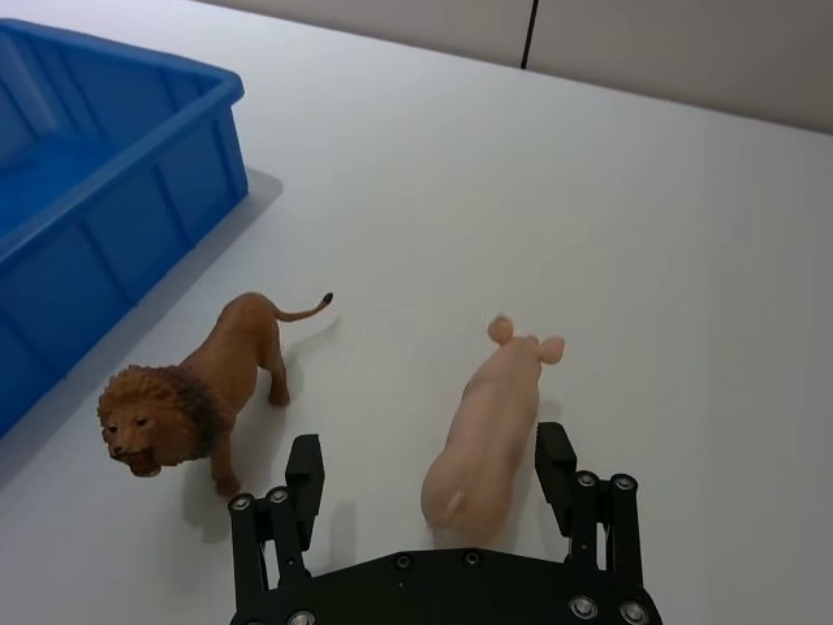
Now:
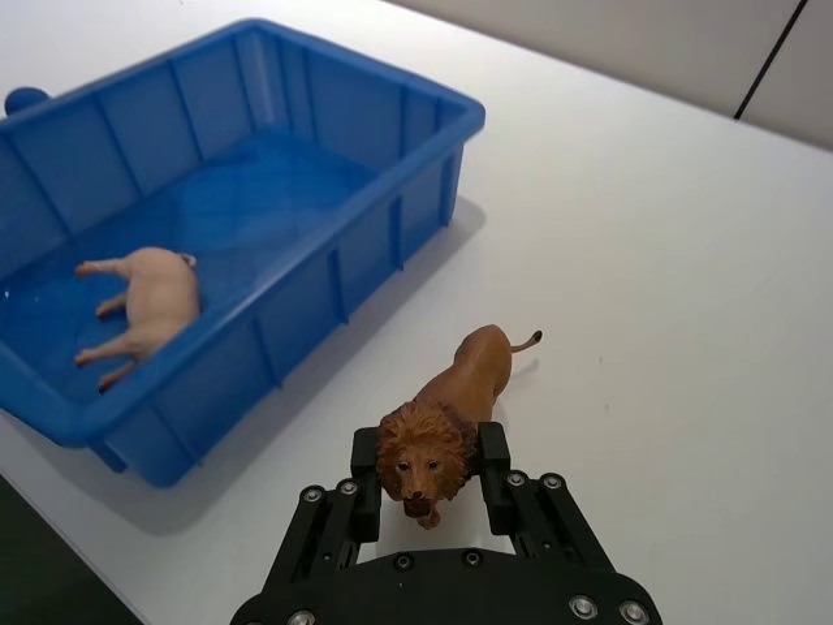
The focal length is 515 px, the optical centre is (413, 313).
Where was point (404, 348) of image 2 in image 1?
[199, 318]
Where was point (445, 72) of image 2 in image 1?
[245, 60]
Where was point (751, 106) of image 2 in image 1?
[531, 56]
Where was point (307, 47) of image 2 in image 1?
[59, 41]
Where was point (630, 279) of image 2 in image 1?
[422, 219]
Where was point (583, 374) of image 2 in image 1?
[377, 310]
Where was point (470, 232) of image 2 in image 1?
[267, 203]
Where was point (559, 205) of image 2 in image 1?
[355, 165]
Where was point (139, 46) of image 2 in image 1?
out of view
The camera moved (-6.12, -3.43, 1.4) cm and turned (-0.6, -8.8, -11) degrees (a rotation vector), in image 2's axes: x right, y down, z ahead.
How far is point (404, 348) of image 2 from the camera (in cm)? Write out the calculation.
In image 1: (199, 318)
Lens distortion: small
Corrected for the turn = (199, 318) rotated by (0.6, 8.8, 11) degrees = (290, 281)
Shift in x = 290 - 404 = -114 px
Pixels from centre = 290 - 413 = -123 px
Depth = (focal length · move right - pixels from centre · move ahead) / shift = (515 · (-6.12) - (-123) · 1.4) / (-114) = (-3151.8 - (-172.2)) / (-114) = -2979.6 / (-114) = 26.1 cm
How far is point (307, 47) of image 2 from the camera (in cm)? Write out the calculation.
In image 1: (59, 41)
Lens distortion: small
Corrected for the turn = (59, 41) rotated by (0.6, 8.8, 11) degrees = (216, 5)
Shift in x = 216 - 307 = -91 px
Pixels from centre = 216 - 413 = -197 px
Depth = (focal length · move right - pixels from centre · move ahead) / shift = (515 · (-6.12) - (-197) · 1.4) / (-91) = (-3151.8 - (-275.8)) / (-91) = -2876 / (-91) = 31.6 cm
